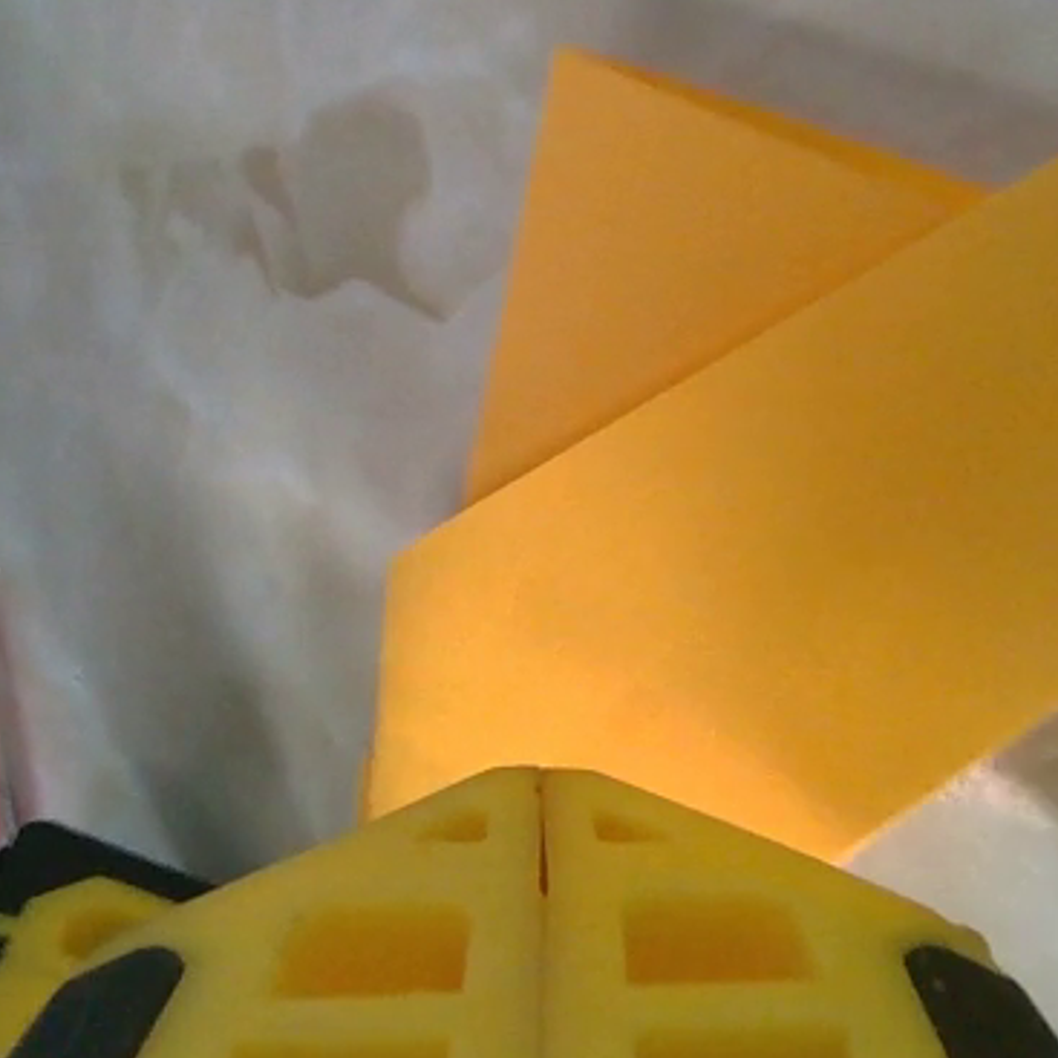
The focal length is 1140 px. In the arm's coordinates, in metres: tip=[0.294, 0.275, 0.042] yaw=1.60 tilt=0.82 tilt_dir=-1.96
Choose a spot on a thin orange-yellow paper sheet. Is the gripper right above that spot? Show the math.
Thin orange-yellow paper sheet: pixel (866, 448)
Spot straight below the gripper: (650, 769)
Offset right in the image ≈ 0.020 m
Offset up in the image ≈ 0.032 m
Image right, in the arm's axes = (cos(yaw), sin(yaw)) = (cos(1.60), sin(1.60)) = (-0.029, 1.000)
Image up, in the arm's axes = (-sin(yaw), cos(yaw)) = (-1.000, -0.029)
Move = offset right × image right + offset up × image up = 0.020 × (-0.029, 1.000) + 0.032 × (-1.000, -0.029) = (-0.033, 0.019) m
Goal = tip + move = (0.294, 0.275) + (-0.033, 0.019) = (0.261, 0.294) m
Distance to move = √((-0.033)² + 0.019²) = 0.038 m
Lined up (within 0.02 m)? 0.038 ≥ 0.02, so no
